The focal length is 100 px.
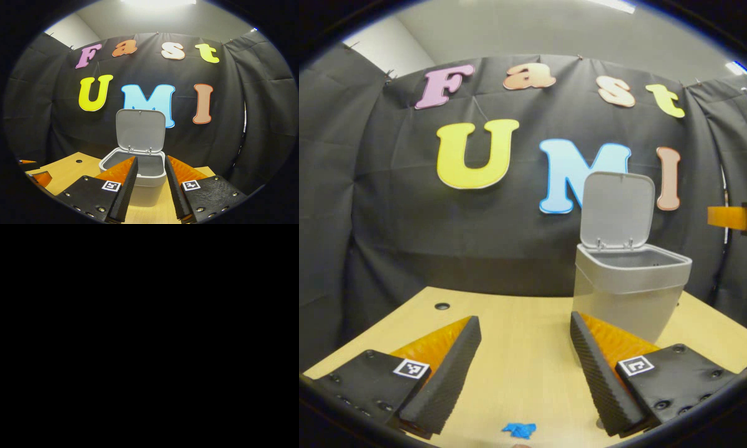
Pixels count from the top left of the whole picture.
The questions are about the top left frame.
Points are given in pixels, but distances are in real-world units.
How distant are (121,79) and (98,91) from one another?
0.602 feet

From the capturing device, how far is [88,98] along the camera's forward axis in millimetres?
615

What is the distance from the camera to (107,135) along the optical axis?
0.613 m

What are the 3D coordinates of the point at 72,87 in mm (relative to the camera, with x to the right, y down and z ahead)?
(-653, -240, 627)

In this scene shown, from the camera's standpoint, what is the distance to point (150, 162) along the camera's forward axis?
360 millimetres

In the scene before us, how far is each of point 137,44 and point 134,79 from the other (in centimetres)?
37.5

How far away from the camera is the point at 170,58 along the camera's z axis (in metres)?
0.589

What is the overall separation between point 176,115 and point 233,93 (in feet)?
1.643

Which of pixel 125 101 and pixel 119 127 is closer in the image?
pixel 119 127

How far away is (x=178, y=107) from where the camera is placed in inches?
22.72

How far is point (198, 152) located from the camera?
593 mm

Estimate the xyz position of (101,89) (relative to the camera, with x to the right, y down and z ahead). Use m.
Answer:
(-0.331, -0.175, 0.609)

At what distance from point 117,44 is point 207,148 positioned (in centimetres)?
120.7

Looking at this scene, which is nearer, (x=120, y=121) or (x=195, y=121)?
(x=120, y=121)

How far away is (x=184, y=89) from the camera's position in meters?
0.572

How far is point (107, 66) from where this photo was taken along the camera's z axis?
0.626 meters

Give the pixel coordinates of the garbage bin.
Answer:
[147,191]

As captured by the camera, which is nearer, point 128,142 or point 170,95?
point 128,142

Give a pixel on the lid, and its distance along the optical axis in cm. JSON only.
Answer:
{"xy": [141, 129], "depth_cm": 35.3}
